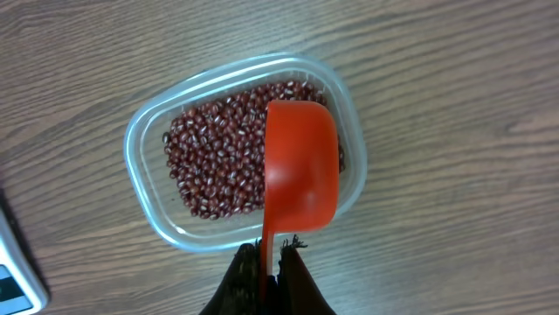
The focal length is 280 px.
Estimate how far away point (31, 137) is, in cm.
27.1
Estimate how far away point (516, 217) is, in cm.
25.5
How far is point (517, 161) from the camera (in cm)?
24.7
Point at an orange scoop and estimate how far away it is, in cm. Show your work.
Pixel: (301, 135)
Endpoints: (265, 187), (337, 190)
Apparent size = sqrt((337 - 265)^2 + (190 - 187)^2) = 72 px
True size ≈ 2.5 cm
Distance from the camera = focal length * true size / apparent size = 280 * 2.5 / 72 = 9.7 cm
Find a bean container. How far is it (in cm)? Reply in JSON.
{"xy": [198, 235], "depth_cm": 21.7}
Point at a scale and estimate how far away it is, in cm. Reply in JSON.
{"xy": [24, 297], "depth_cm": 28.1}
